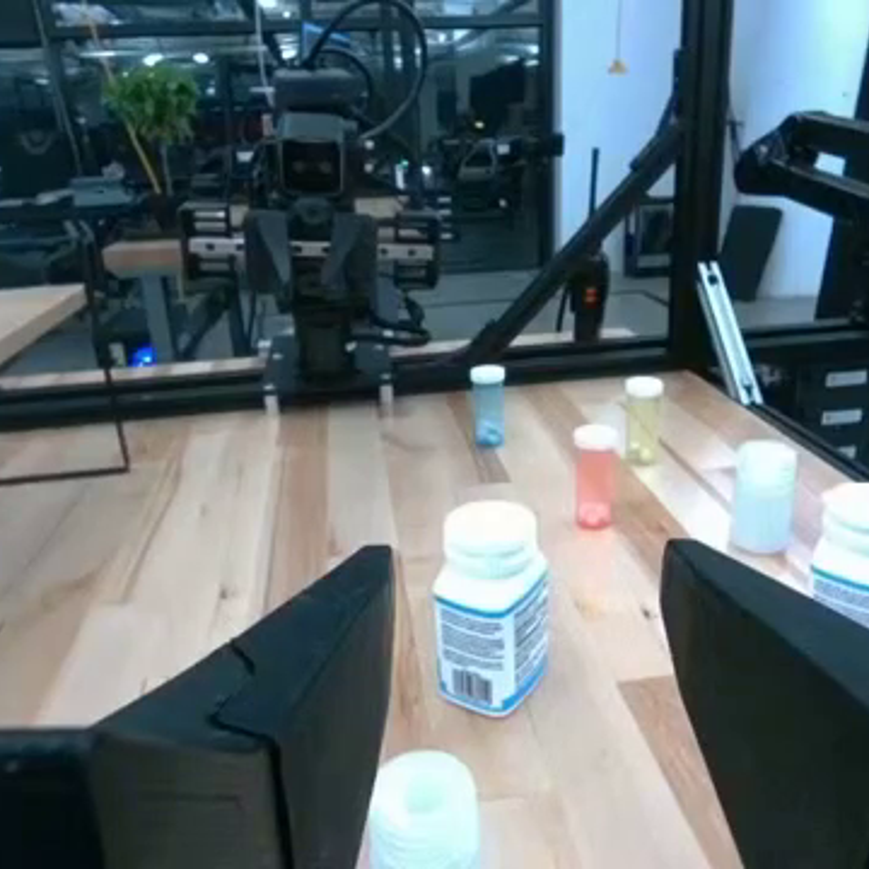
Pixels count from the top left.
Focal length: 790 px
Does the white bottle seen at [491, 582] fit in 6.8cm of space side to side?
Yes

Estimate the actual length of the white bottle seen at [491, 582].
The span of the white bottle seen at [491, 582] along its longest direction is 9.1cm.

How far off is the white bottle seen at [491, 582] from whoever took this picture?
The camera is separated from the white bottle seen at [491, 582] by 31.8cm.

